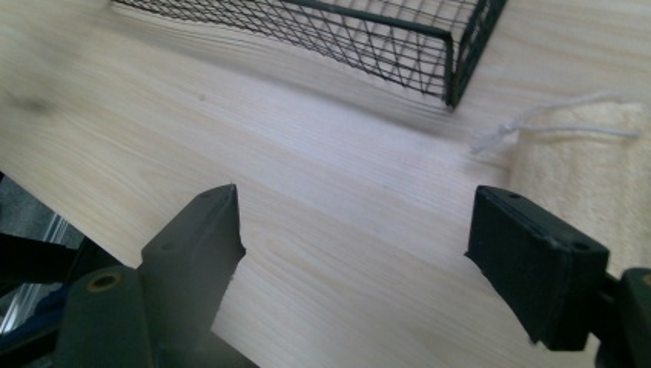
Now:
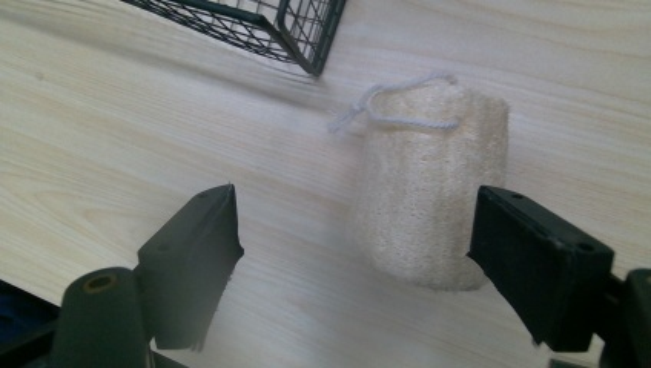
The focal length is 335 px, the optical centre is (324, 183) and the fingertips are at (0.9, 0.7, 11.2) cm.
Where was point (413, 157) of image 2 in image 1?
[588, 164]
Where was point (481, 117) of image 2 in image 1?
out of view
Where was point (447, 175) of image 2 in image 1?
[628, 183]
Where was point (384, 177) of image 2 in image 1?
[550, 184]
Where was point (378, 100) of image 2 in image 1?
[537, 118]
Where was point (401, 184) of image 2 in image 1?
[573, 190]
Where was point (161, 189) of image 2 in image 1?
[288, 199]
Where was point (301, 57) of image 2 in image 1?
[454, 84]
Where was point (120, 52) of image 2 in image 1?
[272, 82]
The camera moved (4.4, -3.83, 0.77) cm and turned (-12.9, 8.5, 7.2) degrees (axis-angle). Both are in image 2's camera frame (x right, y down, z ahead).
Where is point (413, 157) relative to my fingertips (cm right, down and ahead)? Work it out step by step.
In image 1: (588, 164)
Lens distortion: small
With the camera's turn undone = (588, 164) rotated by (12.9, -8.5, -7.2) degrees = (517, 63)
Parallax in x = 517 − 413 = 104 px
Pixels from centre = 517 − 324 = 193 px
Depth = (focal length × move right − pixels from centre × move ahead) ÷ parallax = (335 × 4.4 − 193 × 0.77) ÷ 104 = (1474 − 148.61) ÷ 104 = 1325.39 ÷ 104 = 12.7 cm
Right of the camera = (x − centre x) × depth ÷ focal length = (413 − 324) × 12.7 ÷ 335 = 3.4 cm
Down from the camera = (y − centre y) × depth ÷ focal length = (157 − 183) × 12.7 ÷ 335 = -1.0 cm
From the fingertips = (right, down, depth) − fingertips = (3.4, -1.0, 12.7) − (0.9, 0.7, 11.2) = (2.5, -1.7, 1.5) cm
Between the fingers? no
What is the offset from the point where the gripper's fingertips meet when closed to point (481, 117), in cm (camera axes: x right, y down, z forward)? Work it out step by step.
In image 1: out of view, so can't triangulate
Estimated depth ≈ 12.3 cm
Right of the camera = (x − centre x) × depth ÷ focal length = (481 − 324) × 12.3 ÷ 335 = 5.8 cm
Down from the camera = (y − centre y) × depth ÷ focal length = (117 − 183) × 12.3 ÷ 335 = -2.4 cm
From the fingertips = (right, down, depth) − fingertips = (5.8, -2.4, 12.3) − (0.9, 0.7, 11.2) = (4.9, -3.1, 1.1) cm
Between the fingers? no
